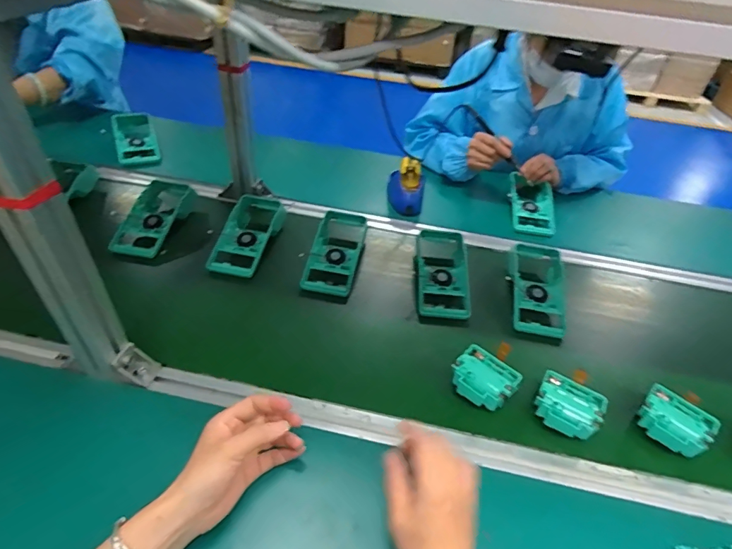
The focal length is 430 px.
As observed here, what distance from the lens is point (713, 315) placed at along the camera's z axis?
1747 millimetres

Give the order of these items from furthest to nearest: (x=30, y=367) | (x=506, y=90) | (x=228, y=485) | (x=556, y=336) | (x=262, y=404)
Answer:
(x=506, y=90), (x=556, y=336), (x=30, y=367), (x=262, y=404), (x=228, y=485)

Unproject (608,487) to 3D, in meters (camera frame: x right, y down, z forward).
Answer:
(0.273, 0.241, 0.486)

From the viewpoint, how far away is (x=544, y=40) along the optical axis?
0.842 metres

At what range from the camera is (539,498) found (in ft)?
1.599

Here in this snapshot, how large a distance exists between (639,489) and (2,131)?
0.940 meters

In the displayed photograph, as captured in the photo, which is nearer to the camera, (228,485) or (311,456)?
(228,485)

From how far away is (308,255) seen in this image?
2.363ft

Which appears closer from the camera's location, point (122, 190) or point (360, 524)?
point (360, 524)

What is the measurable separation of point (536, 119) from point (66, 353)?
1.035 metres

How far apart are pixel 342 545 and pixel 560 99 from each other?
3.247ft

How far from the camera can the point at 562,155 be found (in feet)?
3.489

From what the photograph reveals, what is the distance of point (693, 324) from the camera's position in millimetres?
1796

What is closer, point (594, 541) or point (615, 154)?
point (594, 541)

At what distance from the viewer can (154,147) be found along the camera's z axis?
98.0cm

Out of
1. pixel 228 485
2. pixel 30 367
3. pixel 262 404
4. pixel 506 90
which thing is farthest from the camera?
pixel 506 90

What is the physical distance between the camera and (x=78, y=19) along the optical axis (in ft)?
3.118

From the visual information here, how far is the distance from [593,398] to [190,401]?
0.507 m

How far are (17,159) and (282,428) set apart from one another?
2.010ft

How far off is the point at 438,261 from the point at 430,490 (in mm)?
478

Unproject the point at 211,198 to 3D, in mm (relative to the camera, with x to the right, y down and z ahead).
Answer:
(-309, -152, 860)

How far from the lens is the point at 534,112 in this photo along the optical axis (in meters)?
1.015

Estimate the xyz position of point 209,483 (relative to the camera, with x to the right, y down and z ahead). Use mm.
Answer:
(-140, 186, 384)
